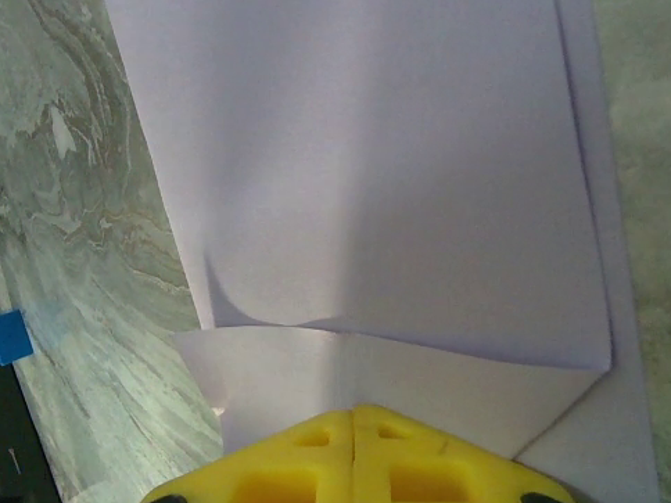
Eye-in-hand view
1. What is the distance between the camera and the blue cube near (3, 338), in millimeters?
I'd estimate 359 mm.
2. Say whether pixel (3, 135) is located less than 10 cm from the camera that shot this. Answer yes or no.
No.
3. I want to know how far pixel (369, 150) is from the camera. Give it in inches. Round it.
3 in or so.
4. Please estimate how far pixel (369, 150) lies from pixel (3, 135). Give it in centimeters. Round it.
Roughly 24 cm.
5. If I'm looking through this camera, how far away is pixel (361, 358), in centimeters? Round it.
The depth is 9 cm.
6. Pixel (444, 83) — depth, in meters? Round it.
Depth: 0.06 m.
